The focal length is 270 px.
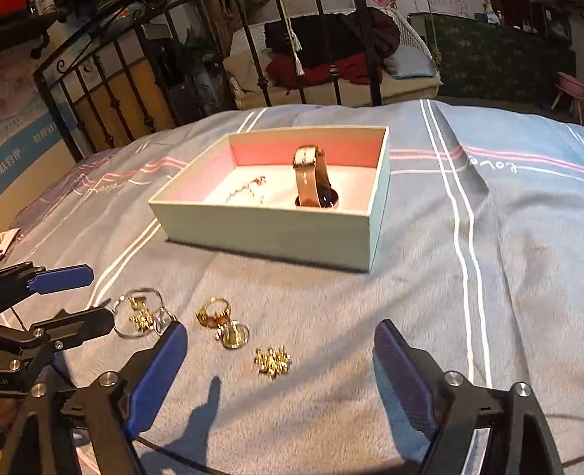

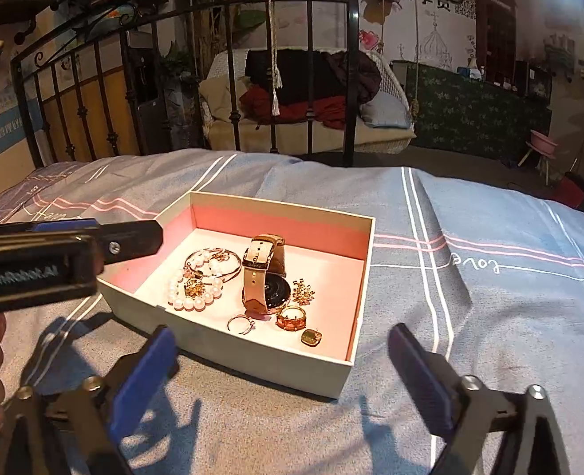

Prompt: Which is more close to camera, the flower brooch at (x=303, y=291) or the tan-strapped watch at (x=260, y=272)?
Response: The tan-strapped watch is closer.

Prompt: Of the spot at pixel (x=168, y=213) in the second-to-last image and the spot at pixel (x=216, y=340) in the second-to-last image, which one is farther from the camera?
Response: The spot at pixel (x=168, y=213) in the second-to-last image is further away.

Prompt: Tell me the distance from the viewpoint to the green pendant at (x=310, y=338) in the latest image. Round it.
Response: Somewhere near 19 cm.

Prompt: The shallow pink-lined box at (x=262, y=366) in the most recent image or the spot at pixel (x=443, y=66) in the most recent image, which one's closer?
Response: The shallow pink-lined box at (x=262, y=366) in the most recent image is the nearer one.

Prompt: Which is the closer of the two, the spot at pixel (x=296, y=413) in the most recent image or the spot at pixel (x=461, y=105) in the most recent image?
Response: The spot at pixel (x=296, y=413) in the most recent image is nearer.

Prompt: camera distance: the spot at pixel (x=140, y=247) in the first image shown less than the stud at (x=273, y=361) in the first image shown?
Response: no

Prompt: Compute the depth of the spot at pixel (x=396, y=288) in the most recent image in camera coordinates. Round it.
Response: It's about 23 cm away.

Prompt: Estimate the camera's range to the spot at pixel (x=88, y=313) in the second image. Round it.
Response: Approximately 19 cm.

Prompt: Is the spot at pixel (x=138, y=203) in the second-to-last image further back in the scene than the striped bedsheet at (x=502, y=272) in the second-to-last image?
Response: yes

